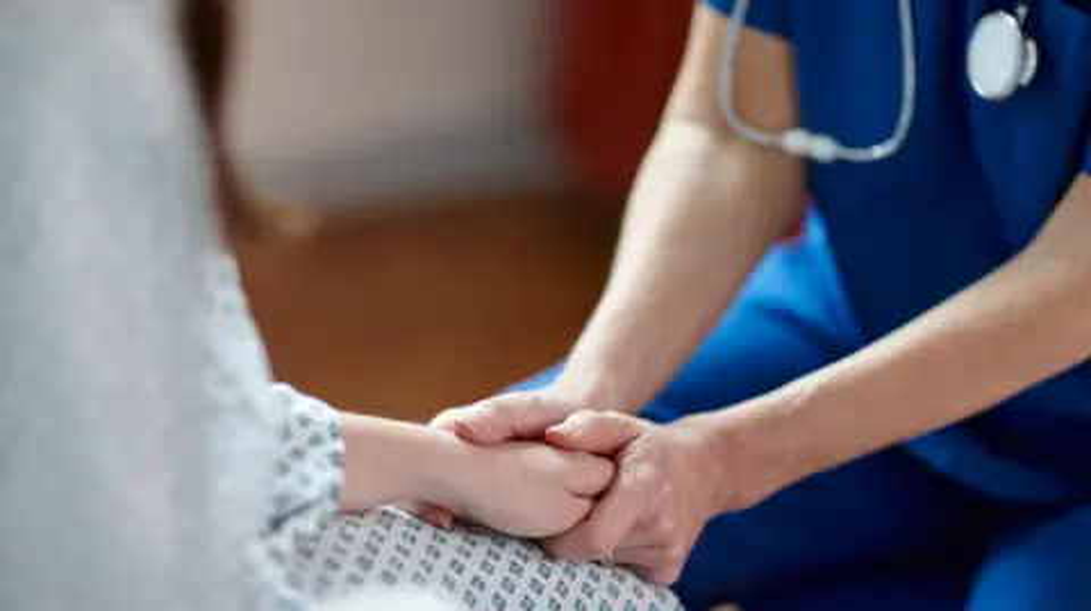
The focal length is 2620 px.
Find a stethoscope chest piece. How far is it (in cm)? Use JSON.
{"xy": [1001, 55], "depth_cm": 150.8}
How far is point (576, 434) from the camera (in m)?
1.453
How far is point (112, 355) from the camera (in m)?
0.985
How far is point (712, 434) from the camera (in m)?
1.510
